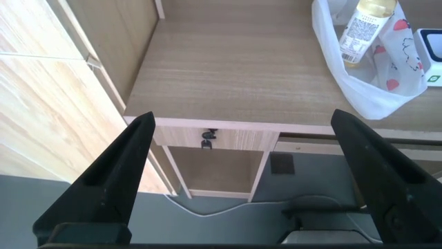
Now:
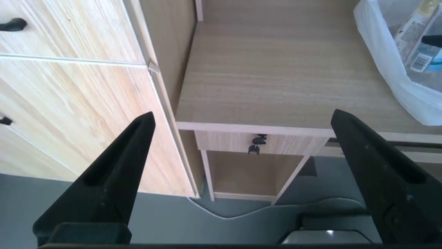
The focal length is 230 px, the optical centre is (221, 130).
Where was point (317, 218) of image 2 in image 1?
[293, 216]
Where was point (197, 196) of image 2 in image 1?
[174, 194]
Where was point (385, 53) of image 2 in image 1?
[329, 48]
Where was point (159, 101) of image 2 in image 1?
[107, 96]
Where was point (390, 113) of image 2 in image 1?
[335, 107]
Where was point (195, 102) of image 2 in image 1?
[145, 97]
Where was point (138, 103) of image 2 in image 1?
[88, 98]
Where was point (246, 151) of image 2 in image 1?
[200, 146]
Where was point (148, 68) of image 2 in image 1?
[88, 63]
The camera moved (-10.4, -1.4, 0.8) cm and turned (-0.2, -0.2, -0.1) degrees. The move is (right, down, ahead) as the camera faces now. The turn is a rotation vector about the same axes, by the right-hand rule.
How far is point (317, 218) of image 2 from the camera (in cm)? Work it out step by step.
Match in image 1: (293, 216)
Lens distortion: small
Without the rotation = (293, 216) rotated by (0.2, 0.2, 0.1) degrees = (294, 215)
Parallax in x = 294 - 317 = -23 px
Pixels from centre = 294 - 221 = 73 px
Depth = (focal length · move right - pixels from centre · move ahead) / parallax = (230 · (-10.4) - 73 · 0.8) / (-23) = (-2392 - 58.4) / (-23) = -2450.4 / (-23) = 106.5 cm
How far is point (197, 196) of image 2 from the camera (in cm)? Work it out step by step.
Match in image 1: (174, 194)
Lens distortion: small
Without the rotation = (174, 194) rotated by (0.2, 0.2, 0.1) degrees = (175, 193)
Parallax in x = 175 - 197 = -22 px
Pixels from centre = 175 - 221 = -46 px
Depth = (focal length · move right - pixels from centre · move ahead) / parallax = (230 · (-10.4) - (-46) · 0.8) / (-22) = (-2392 - (-36.8)) / (-22) = -2355.2 / (-22) = 107.1 cm
